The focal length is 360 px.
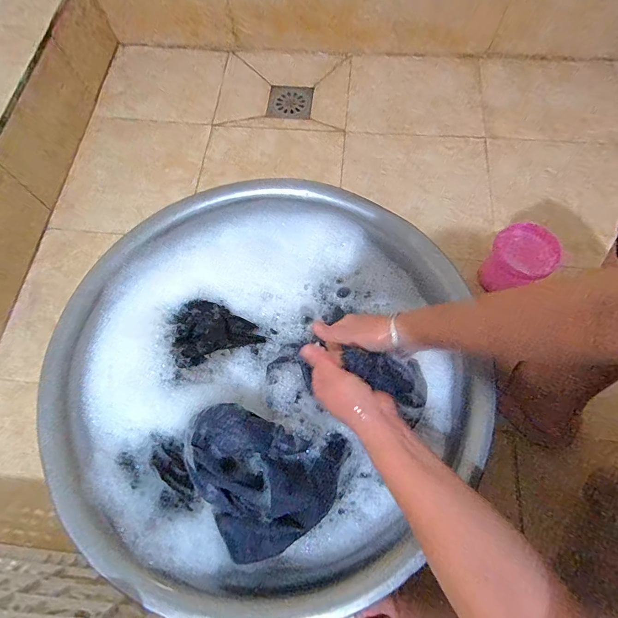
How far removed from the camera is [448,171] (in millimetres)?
759

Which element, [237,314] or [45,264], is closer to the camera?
[237,314]

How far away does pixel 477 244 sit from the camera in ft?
2.272

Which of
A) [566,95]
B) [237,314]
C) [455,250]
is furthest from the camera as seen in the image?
[566,95]

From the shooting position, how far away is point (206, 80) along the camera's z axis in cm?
88.1

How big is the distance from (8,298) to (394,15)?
0.999m

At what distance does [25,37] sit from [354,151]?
2.254 ft

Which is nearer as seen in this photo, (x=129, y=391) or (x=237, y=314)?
(x=129, y=391)

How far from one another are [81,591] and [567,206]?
99.8cm

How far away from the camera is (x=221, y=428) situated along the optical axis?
0.404m

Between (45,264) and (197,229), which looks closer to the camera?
(197,229)

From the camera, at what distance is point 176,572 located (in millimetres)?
386

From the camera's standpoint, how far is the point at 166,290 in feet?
1.725

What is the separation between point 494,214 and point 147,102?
0.819 m

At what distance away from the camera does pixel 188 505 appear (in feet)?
1.403

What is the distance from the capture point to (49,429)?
1.408ft

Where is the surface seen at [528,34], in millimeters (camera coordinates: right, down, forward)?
(494, -617, 816)

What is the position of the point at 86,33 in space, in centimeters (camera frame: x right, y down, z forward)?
(-50.3, -62.2, 82.0)

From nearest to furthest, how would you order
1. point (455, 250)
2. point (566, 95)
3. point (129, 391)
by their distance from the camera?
1. point (129, 391)
2. point (455, 250)
3. point (566, 95)

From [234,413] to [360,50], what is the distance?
0.918 m

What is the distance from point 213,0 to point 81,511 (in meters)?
1.030

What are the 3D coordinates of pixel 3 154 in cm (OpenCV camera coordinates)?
(-53.2, -27.0, 63.3)

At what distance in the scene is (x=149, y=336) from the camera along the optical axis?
0.491 metres
